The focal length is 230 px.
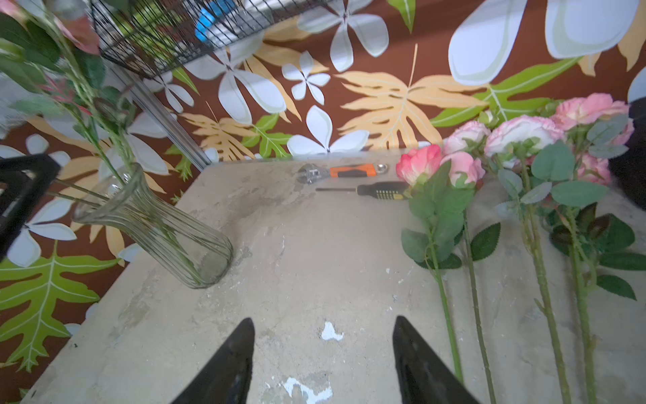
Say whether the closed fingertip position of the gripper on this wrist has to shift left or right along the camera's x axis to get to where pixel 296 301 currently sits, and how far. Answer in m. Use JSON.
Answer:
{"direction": "left", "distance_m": 0.038}

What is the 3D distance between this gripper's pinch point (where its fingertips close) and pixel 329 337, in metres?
0.235

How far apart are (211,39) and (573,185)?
460mm

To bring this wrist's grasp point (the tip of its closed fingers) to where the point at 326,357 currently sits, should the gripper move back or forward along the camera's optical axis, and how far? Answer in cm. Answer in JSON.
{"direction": "forward", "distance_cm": 19.1}

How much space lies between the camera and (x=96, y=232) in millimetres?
559

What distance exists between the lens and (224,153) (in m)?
0.729

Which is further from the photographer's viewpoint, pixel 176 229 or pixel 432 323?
pixel 176 229

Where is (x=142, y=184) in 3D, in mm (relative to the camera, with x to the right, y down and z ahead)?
(-247, -22, 312)

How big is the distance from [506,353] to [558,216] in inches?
6.49

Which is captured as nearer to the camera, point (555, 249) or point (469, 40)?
point (555, 249)

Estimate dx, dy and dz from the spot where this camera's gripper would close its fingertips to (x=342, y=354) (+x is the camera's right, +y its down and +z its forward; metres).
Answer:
(0.025, 0.126, 0.186)

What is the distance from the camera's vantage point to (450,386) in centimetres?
6.2

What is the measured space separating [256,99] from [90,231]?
1.647 ft

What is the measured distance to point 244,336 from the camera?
84mm

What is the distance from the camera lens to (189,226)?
14.79 inches

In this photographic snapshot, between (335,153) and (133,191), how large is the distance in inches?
15.64

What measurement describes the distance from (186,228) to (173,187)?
432 millimetres

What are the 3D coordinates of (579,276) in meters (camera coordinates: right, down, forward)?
(0.264, 0.072, 0.231)

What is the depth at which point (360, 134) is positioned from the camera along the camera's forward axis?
0.504m

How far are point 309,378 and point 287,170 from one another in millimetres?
401

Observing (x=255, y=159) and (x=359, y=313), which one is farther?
(x=255, y=159)

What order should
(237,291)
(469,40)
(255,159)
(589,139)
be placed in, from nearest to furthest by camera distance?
(589,139) → (469,40) → (237,291) → (255,159)

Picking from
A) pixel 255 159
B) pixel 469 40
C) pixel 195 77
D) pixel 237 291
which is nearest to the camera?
pixel 469 40

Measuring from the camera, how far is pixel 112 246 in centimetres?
58.7

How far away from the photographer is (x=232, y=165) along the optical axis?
2.221 ft

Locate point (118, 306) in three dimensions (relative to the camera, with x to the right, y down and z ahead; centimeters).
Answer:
(-43.7, 21.1, 48.5)

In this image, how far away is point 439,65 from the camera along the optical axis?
357 millimetres
